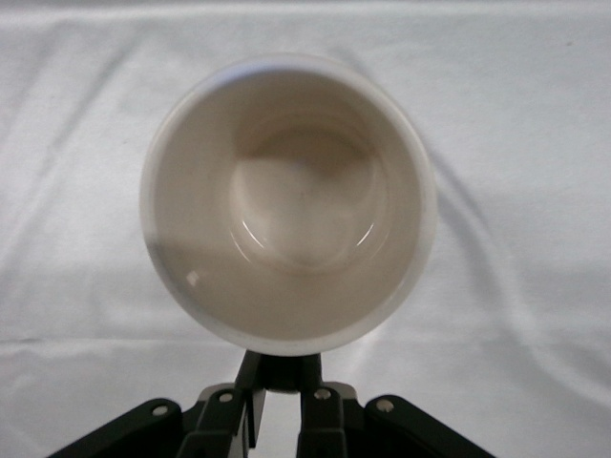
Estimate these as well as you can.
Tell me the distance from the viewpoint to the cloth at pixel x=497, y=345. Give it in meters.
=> ~0.321 meters
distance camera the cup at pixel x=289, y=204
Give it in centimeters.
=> ~20.5 centimeters
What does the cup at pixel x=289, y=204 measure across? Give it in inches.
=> ~4.3 inches
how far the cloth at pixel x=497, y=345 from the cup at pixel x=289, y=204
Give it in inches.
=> ~9.5 inches
